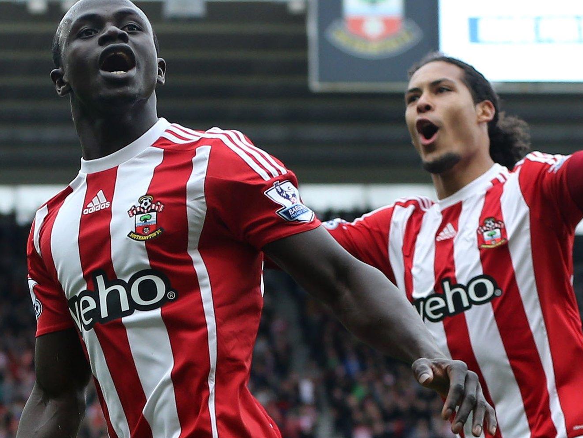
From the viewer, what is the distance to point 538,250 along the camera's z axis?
412cm

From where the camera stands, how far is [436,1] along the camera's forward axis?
1298cm

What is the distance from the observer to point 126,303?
295 cm

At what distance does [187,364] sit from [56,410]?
658 millimetres

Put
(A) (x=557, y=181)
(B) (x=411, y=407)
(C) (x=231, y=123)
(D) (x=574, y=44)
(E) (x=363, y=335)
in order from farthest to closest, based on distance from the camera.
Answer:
(C) (x=231, y=123)
(B) (x=411, y=407)
(D) (x=574, y=44)
(A) (x=557, y=181)
(E) (x=363, y=335)

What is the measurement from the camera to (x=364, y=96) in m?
21.3

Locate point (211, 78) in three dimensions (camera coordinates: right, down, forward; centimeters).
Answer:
(-146, -258, 2162)

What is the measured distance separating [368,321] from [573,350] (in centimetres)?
148

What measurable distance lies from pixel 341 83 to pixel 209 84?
887cm

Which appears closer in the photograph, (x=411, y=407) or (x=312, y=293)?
(x=312, y=293)

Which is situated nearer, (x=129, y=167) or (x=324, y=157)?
(x=129, y=167)

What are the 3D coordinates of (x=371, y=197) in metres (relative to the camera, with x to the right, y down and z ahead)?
(1.83, -0.50, 26.75)

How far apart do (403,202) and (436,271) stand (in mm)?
482

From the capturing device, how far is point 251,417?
2.89 meters

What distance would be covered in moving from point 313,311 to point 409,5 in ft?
34.9

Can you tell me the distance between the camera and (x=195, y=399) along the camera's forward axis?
284 cm

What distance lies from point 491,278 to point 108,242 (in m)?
1.68

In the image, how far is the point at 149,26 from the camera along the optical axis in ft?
10.5

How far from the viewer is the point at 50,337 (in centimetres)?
328

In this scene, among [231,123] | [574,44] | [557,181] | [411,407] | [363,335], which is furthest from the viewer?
[231,123]

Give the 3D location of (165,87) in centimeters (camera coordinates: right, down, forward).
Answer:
(-237, -249, 2223)

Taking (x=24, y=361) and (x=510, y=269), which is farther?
(x=24, y=361)

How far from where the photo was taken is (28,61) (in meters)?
20.8
